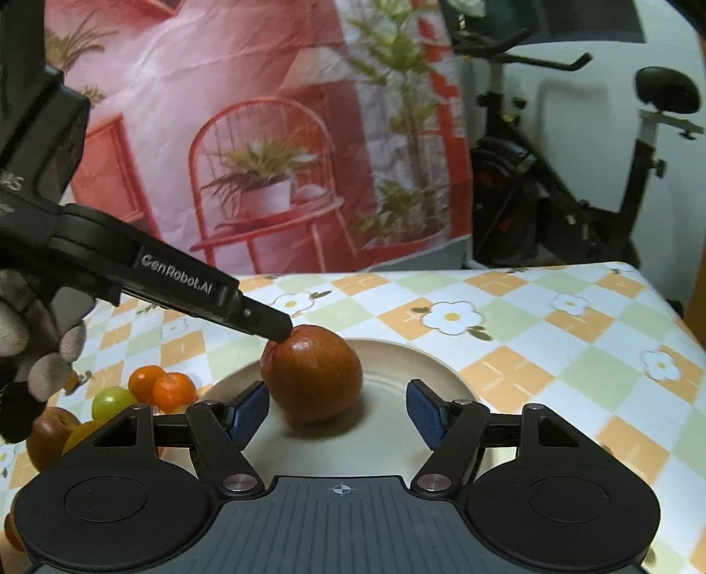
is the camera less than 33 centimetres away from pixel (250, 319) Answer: yes
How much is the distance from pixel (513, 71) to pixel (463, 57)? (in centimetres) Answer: ~30.7 centimetres
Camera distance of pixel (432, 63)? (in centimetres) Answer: Close to 83.4 centimetres.
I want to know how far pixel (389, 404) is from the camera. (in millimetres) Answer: I'd say 208 millimetres.
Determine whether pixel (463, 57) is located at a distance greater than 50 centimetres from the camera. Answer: yes
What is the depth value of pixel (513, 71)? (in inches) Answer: That's 38.3 inches.
